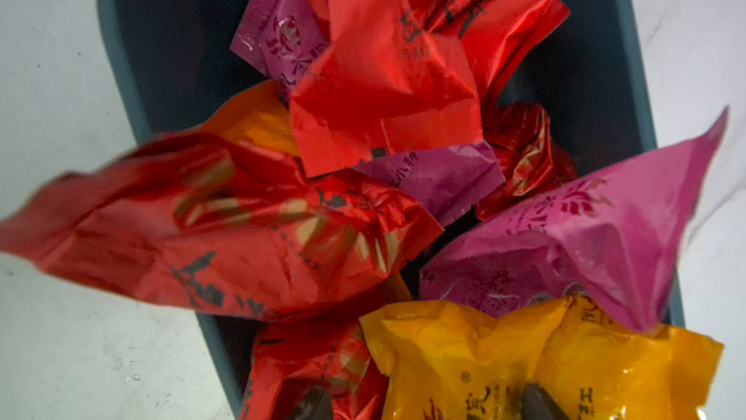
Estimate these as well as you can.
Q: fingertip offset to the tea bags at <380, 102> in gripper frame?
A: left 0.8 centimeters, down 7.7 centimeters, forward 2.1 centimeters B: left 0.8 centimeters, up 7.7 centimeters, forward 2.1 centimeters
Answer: B
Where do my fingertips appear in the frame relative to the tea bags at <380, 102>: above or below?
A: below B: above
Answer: A
